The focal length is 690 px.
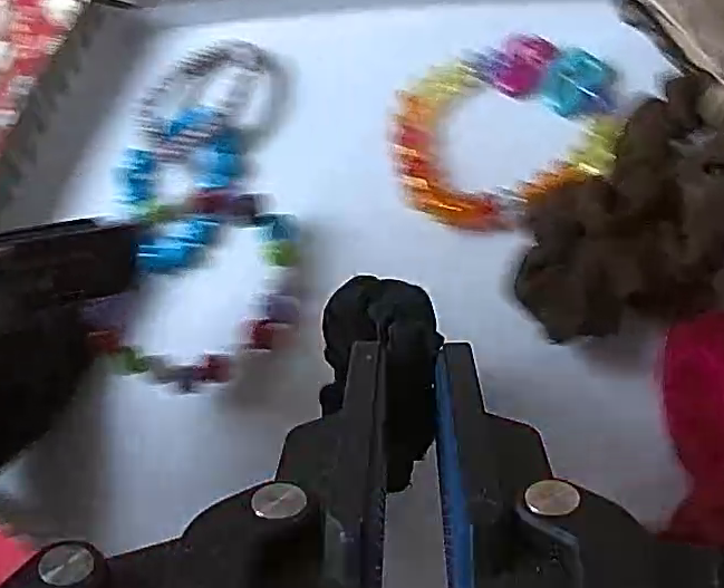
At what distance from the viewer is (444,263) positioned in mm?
203

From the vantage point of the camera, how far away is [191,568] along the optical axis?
6.7 cm

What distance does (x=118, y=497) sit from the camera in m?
0.22

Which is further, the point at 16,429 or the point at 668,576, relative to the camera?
the point at 16,429

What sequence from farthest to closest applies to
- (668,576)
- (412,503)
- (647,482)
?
(412,503) > (647,482) > (668,576)

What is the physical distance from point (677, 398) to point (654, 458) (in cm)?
1.7

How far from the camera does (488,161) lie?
20.9 cm

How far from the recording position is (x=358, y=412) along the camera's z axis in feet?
0.33

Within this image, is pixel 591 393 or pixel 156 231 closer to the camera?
pixel 591 393

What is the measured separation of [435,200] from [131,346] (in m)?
0.12

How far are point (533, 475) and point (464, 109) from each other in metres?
0.16

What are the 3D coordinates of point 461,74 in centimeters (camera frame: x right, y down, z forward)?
(3.4, -7.4, 22.3)

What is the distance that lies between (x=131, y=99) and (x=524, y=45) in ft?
0.60

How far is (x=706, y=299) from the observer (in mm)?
161

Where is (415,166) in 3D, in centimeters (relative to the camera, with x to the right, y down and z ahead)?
(1.7, -4.0, 21.5)

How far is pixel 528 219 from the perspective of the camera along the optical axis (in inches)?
7.15

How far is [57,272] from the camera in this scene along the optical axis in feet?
0.57
